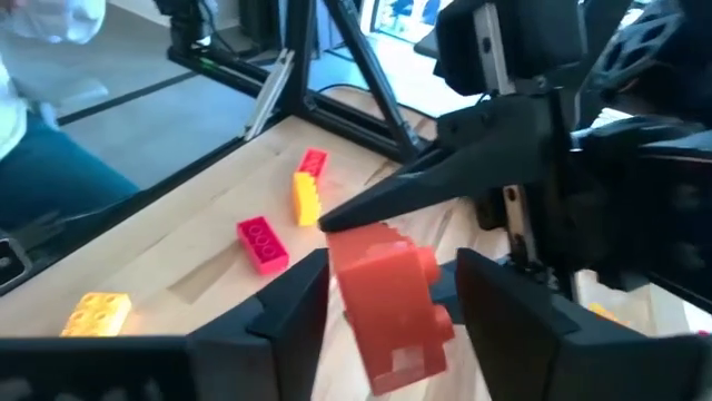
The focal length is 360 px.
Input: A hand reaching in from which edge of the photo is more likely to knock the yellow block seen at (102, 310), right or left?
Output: left
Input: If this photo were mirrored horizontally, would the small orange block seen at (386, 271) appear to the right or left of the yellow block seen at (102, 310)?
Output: left
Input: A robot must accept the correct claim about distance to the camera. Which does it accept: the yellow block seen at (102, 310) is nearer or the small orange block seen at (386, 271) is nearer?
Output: the small orange block is nearer
